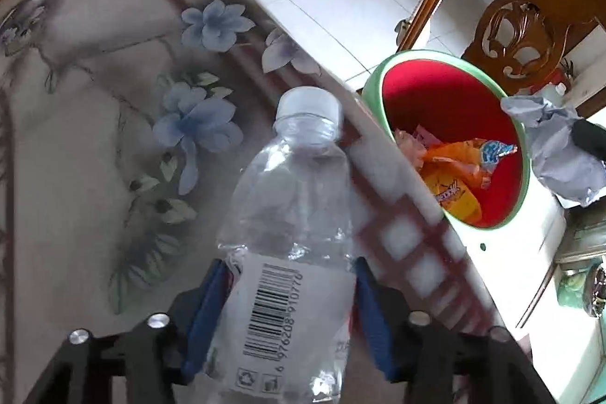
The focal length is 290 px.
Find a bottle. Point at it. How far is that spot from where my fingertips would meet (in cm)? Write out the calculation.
Where the fingertips would meet: at (289, 267), depth ≈ 13.1 cm
Bottle: at (267, 392), depth ≈ 8.9 cm
Forward = object depth - fingertip depth = 8.9 - 13.1 = -4.2 cm
Right of the fingertips ≈ -0.8 cm
Down from the fingertips ≈ 4.1 cm
Total distance = sqrt(forward^2 + right^2 + down^2) = sqrt((-4.2)^2 + (-0.8)^2 + 4.1^2) = 5.9 cm
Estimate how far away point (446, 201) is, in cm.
34.1
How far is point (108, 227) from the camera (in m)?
0.143
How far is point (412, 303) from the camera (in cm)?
14.4
